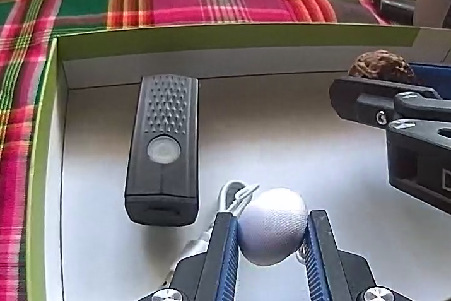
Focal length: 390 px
From where this photo was taken, how far away is the white ball? Roughly is fine.

4in

